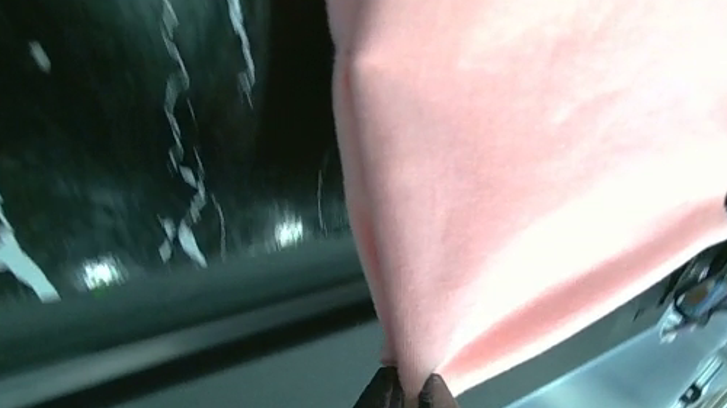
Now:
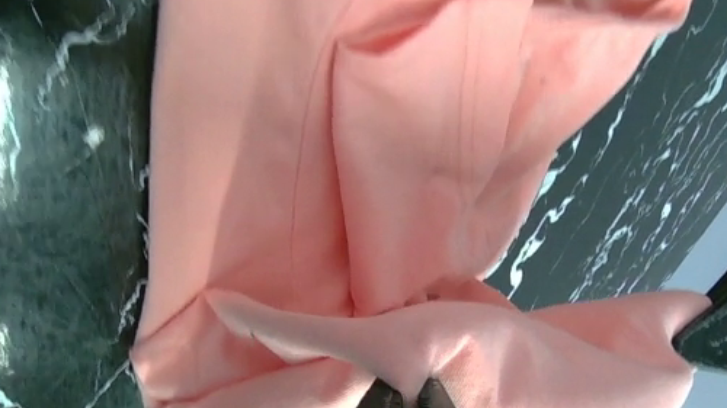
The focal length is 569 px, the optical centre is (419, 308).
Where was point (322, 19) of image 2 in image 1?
out of view
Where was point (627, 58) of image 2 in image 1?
out of view
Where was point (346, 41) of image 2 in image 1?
out of view
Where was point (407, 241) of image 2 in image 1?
out of view
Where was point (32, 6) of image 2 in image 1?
out of view
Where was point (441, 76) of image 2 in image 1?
out of view
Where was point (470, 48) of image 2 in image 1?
out of view
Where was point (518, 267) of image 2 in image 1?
out of view
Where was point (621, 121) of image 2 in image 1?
out of view
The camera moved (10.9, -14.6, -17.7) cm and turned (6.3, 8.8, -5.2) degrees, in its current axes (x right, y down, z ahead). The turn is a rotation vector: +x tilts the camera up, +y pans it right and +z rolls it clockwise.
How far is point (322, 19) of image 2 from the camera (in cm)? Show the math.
Same point in image 1: out of view, so can't triangulate
Estimated depth ≈ 19.4 cm
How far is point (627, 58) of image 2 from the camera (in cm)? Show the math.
Same point in image 1: out of view, so can't triangulate
Estimated depth ≈ 28.8 cm
